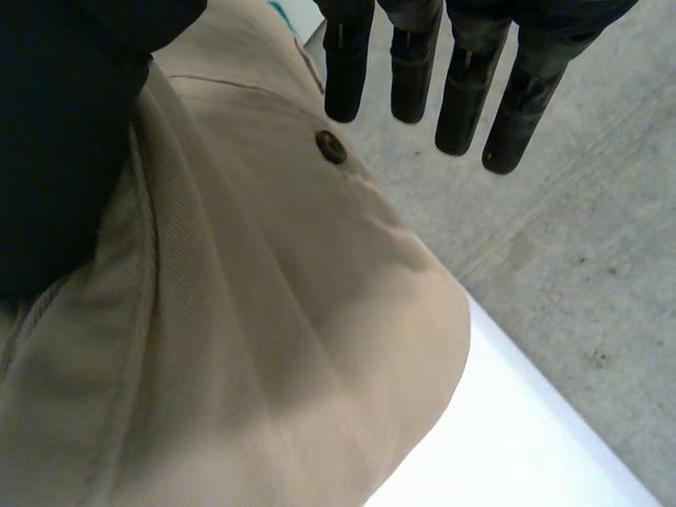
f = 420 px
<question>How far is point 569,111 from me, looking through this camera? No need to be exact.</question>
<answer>Depth: 62 centimeters.</answer>
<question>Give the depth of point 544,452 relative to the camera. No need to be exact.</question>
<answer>Maybe 32 centimeters.</answer>
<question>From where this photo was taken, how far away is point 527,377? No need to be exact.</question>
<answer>The camera is 49 centimeters from point 527,377.</answer>
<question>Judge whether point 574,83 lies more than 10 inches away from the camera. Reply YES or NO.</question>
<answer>YES.</answer>
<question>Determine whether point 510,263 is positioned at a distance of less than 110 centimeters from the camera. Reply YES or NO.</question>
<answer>YES.</answer>
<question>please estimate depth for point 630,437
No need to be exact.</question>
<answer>About 54 centimeters from the camera.</answer>
